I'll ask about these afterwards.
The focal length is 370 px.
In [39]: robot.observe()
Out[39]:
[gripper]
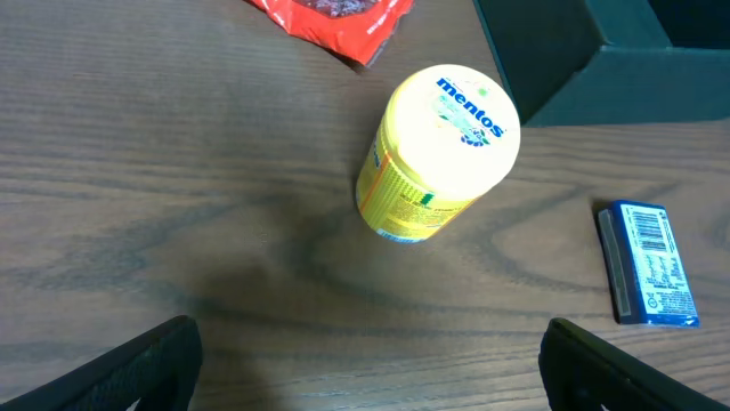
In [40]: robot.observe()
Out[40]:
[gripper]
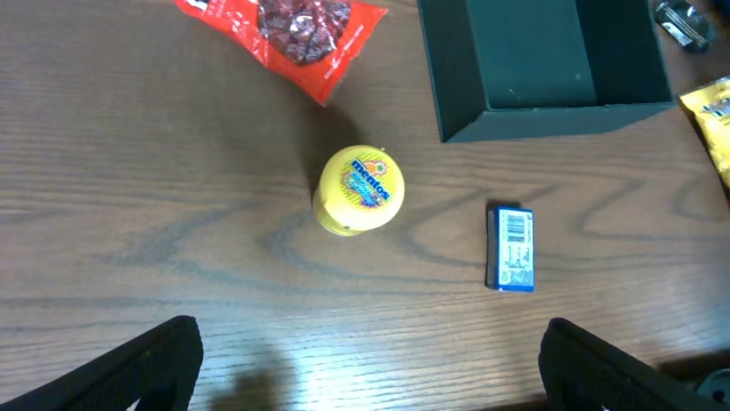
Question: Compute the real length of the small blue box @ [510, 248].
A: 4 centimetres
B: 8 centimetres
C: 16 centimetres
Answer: B: 8 centimetres

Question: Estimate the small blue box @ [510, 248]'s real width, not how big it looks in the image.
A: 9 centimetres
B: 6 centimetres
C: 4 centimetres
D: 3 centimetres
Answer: C: 4 centimetres

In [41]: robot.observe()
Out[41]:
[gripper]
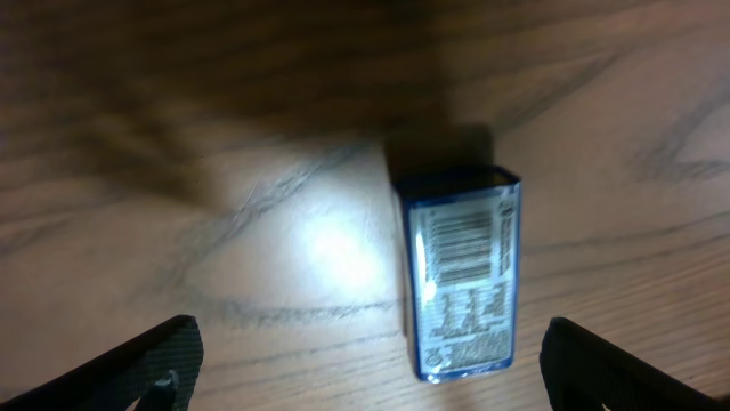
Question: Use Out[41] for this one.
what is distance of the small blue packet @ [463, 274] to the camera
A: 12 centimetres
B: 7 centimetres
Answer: A: 12 centimetres

